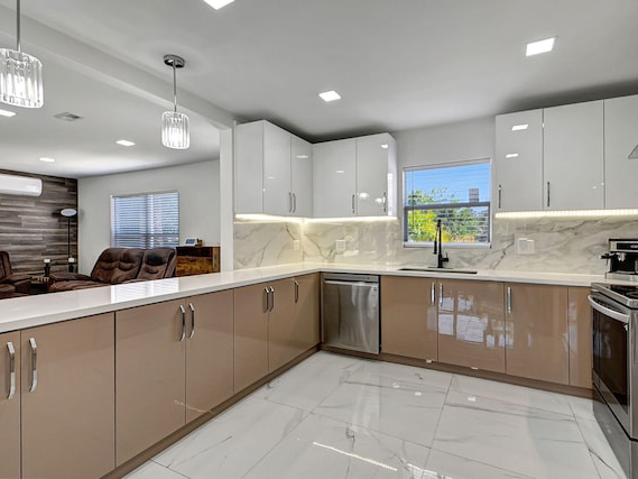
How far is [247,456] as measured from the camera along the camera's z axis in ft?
6.14

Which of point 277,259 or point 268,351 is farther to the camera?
point 277,259

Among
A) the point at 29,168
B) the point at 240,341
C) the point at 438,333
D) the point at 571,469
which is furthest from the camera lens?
the point at 29,168

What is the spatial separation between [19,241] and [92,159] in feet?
7.90

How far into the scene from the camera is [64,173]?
6.49m

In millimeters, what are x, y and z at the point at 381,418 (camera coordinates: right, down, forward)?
(410, 1160, 2195)

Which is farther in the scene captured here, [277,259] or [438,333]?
[277,259]

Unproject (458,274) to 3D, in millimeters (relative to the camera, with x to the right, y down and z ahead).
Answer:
(1171, 291, 2816)

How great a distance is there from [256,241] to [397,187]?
1595 millimetres

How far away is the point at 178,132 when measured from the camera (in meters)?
2.22

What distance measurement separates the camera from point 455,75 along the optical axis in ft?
7.93

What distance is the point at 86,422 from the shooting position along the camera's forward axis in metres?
1.57

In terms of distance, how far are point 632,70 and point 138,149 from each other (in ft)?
17.3

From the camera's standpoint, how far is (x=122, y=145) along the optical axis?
455 cm

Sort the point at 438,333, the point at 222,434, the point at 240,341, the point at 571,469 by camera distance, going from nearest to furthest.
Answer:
the point at 571,469
the point at 222,434
the point at 240,341
the point at 438,333

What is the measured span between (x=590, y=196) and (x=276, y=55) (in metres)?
2.56

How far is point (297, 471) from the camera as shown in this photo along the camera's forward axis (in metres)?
1.73

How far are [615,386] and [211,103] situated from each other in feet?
11.3

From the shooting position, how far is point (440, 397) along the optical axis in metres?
2.47

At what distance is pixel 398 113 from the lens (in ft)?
10.4

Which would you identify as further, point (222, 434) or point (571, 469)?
point (222, 434)

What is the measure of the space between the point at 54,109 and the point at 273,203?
2.18 metres

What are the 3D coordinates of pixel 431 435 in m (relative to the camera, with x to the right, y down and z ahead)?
(0.67, 1.16, 2.00)
